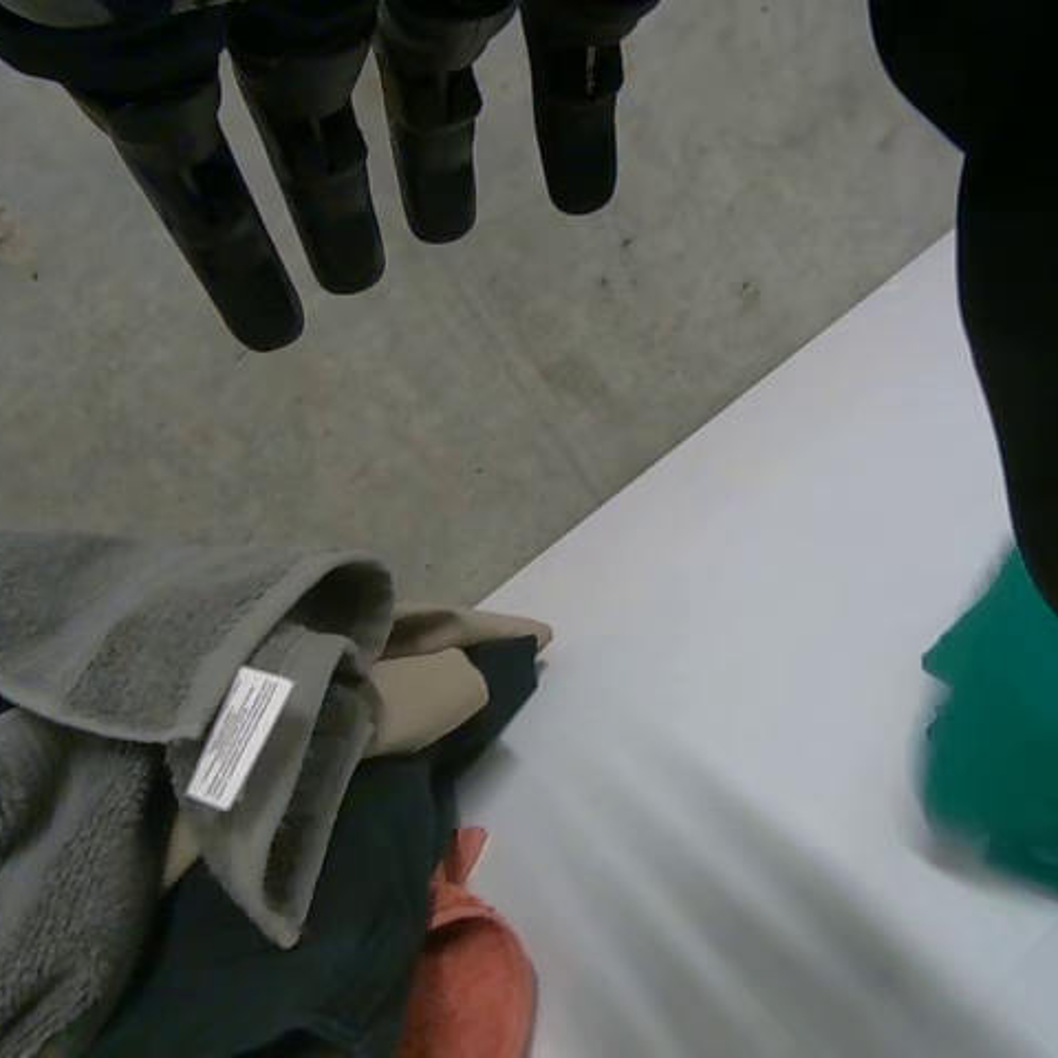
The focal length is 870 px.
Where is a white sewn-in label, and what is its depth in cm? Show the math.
Pixel: (256, 699)
Opposite edges: (207, 806), (268, 673)
Size in the image = sqrt((268 - 207)^2 + (806 - 673)^2) = 146 px
Physical size: about 4.6 cm
Distance from the camera = focal length * physical size / size in the image = 870 * 4.6 / 146 = 27.4 cm
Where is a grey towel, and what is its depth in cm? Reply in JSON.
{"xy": [69, 662], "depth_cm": 33.2}
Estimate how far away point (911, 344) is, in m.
0.630
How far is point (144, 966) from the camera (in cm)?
29.5
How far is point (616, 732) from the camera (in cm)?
41.6
